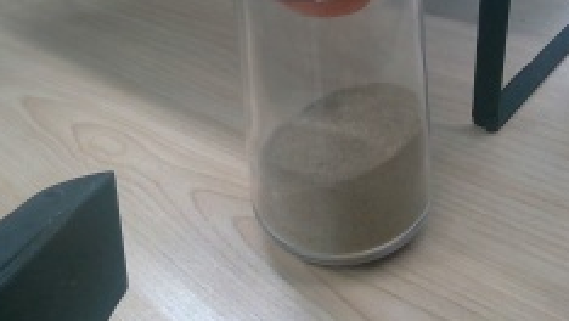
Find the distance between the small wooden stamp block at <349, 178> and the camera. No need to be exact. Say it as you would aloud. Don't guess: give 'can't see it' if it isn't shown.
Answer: can't see it
